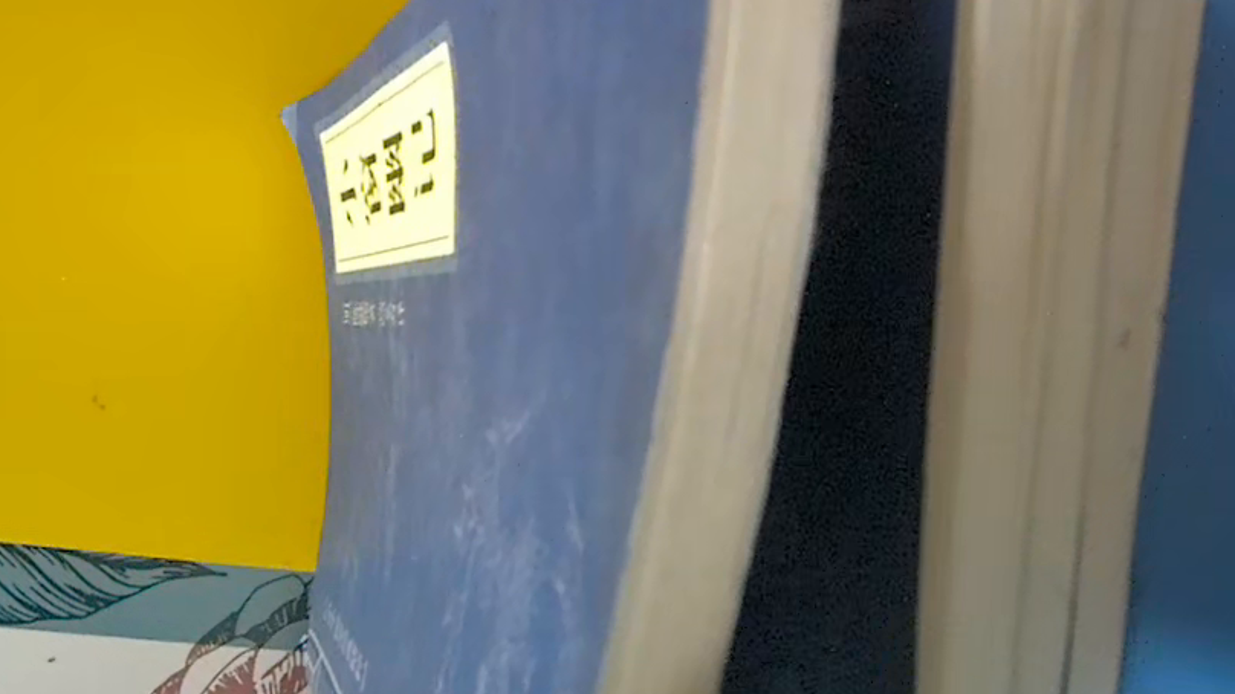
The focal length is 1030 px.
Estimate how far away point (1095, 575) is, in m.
0.121
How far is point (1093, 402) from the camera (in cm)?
12.1
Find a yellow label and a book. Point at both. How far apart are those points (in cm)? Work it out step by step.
Yellow label: at (385, 150), depth: about 19.4 cm
Book: at (488, 450), depth: about 13.3 cm
Offset across the image: about 4.7 cm
Depth offset = 19.4 - 13.3 = 6.1 cm
Straight-line distance = sqrt(offset across the image^2 + depth offset^2) = sqrt(4.7^2 + 6.1^2) = 7.7 cm
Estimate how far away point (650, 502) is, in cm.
7.8
